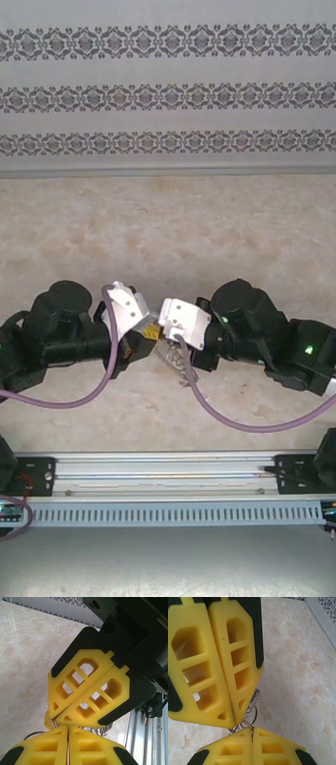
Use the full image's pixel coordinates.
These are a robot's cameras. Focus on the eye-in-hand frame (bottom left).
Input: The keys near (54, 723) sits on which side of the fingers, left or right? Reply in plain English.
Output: Left!
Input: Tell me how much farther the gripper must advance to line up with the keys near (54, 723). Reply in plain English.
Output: 1.1 centimetres forward.
